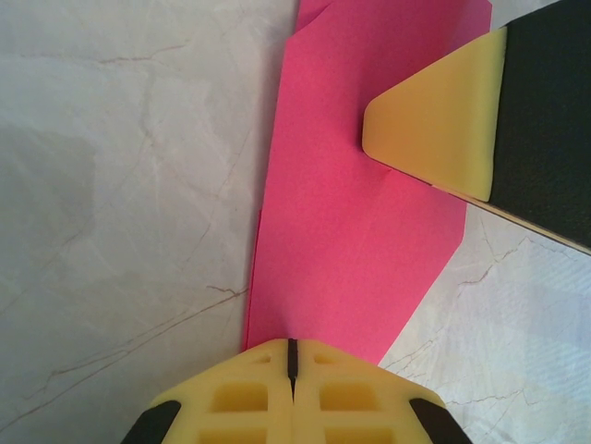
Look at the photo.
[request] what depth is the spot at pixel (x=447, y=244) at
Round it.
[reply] 14 cm
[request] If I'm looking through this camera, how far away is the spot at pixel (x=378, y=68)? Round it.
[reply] 11 cm
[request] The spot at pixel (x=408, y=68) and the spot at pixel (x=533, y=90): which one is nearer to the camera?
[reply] the spot at pixel (x=533, y=90)
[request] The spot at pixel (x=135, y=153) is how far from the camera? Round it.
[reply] 7 cm
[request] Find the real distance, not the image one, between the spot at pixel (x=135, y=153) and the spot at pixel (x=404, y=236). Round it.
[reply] 9 cm
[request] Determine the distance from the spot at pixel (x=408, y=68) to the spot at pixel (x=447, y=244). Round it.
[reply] 7 cm
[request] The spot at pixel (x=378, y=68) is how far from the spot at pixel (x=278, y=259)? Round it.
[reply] 6 cm
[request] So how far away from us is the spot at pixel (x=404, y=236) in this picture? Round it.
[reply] 12 cm
